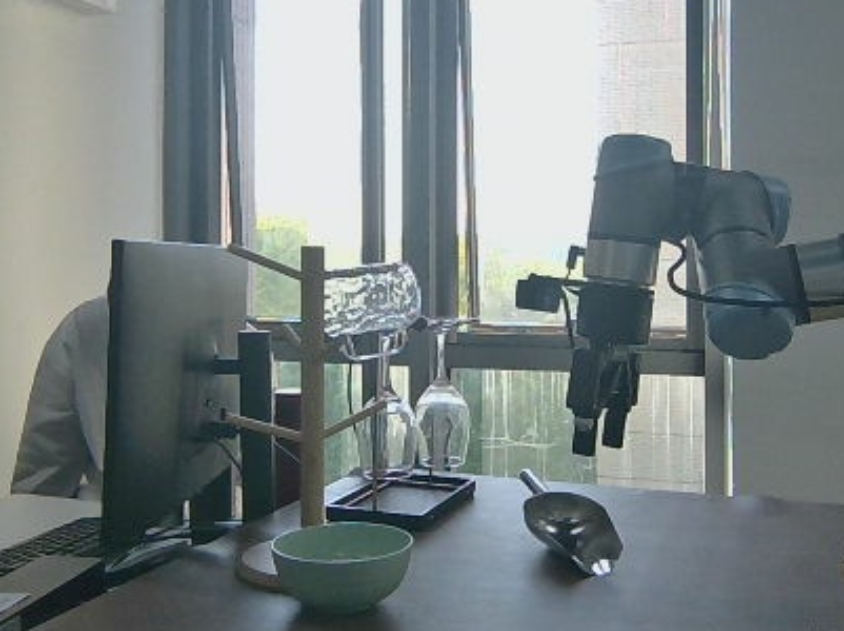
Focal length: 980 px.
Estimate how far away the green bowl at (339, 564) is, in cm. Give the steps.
Physical span ≈ 11.6 cm
Edges: (276, 567), (405, 567)
Span in pixels = 405 - 276 = 129 px
Distance = focal length · physical span / span in pixels = 980 · 11.6 / 129 = 88.1 cm
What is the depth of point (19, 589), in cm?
105.4
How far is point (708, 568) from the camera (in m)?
1.026
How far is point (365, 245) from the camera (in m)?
1.547
